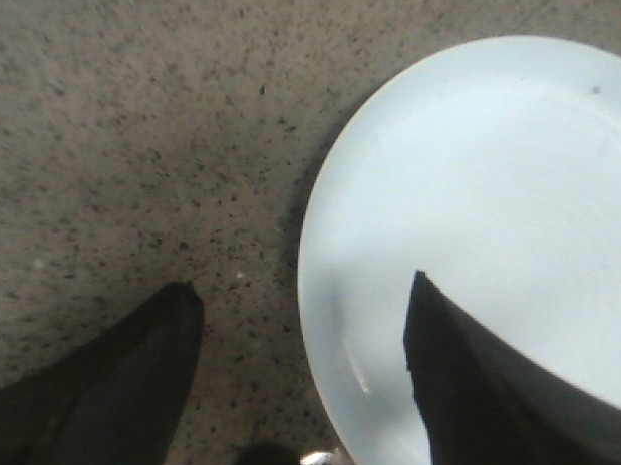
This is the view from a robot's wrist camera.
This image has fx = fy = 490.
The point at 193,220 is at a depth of 169 mm.
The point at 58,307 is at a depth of 157 mm.
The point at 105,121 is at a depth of 169 mm.
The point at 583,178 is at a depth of 197 mm.
